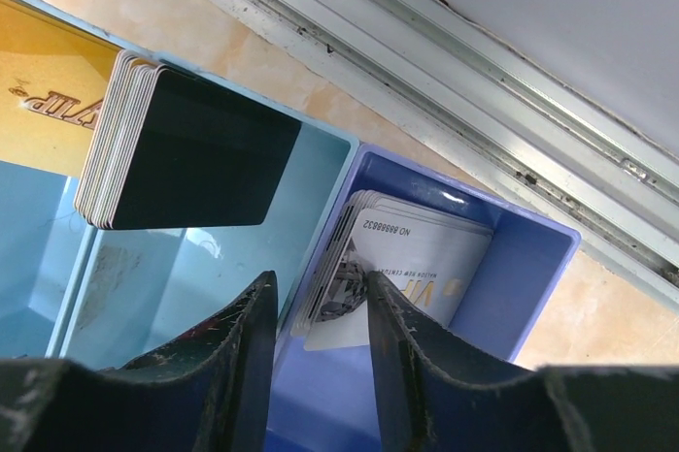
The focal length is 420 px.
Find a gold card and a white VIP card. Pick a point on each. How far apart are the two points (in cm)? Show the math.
Gold card: at (29, 66), depth ≈ 15.1 cm
White VIP card: at (426, 253), depth ≈ 16.1 cm
Difference in the image plane ≈ 16.1 cm
Depth difference = 16.1 − 15.1 = 1.0 cm
Total distance = √(difference in the image plane² + depth difference²) = √(16.1² + 1.0²) = 16.1 cm
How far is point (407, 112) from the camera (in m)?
0.221
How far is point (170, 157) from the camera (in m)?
0.142
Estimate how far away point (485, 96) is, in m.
0.234
